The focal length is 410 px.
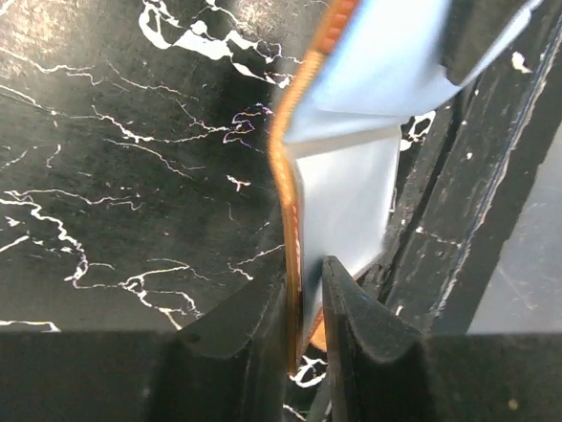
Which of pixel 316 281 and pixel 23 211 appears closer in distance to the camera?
pixel 316 281

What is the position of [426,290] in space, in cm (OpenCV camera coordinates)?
(13.4, 7.3, 36.9)

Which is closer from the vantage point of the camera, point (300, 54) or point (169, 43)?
point (169, 43)

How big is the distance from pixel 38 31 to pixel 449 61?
0.194 metres

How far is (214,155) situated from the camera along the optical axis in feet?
0.845

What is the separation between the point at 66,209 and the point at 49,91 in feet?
0.203

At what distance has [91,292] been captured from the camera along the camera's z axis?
0.251m

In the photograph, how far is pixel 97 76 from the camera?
0.729ft

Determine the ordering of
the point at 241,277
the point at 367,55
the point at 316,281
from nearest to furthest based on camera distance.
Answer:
1. the point at 367,55
2. the point at 316,281
3. the point at 241,277

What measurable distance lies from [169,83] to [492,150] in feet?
0.913

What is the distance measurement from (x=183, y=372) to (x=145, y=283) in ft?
0.762

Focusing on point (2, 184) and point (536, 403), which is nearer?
point (536, 403)

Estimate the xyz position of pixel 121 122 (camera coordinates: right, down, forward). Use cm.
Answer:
(-8.7, -4.9, 23.3)

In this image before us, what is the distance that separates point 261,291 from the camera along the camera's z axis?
105 millimetres

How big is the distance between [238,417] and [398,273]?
312mm

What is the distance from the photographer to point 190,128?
0.248m

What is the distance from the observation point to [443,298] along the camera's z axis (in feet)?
1.242

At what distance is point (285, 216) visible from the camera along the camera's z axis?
117 millimetres

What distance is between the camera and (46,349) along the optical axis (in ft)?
0.113

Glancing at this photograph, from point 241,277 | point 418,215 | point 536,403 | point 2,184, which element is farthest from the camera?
point 418,215

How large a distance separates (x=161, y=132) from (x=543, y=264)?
1.368 ft

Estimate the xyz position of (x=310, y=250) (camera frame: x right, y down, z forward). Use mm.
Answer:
(9, 12, 124)

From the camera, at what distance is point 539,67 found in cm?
35.0
